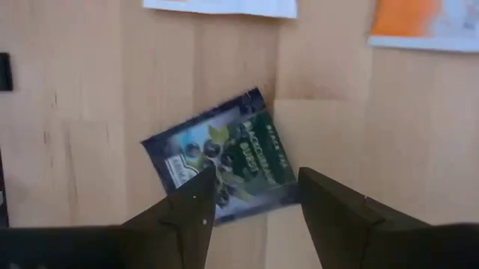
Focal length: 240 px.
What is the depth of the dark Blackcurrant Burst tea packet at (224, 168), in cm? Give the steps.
Real span ≈ 6.0 cm
Opposite edges: (199, 115), (247, 215)
Span in pixels = √((247 − 199)² + (215 − 115)²) = 111 px
Depth = focal length × real span / span in pixels = 240 × 6.0 / 111 = 13.0 cm
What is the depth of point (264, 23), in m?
0.13
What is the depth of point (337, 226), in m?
0.07
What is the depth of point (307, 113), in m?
0.13
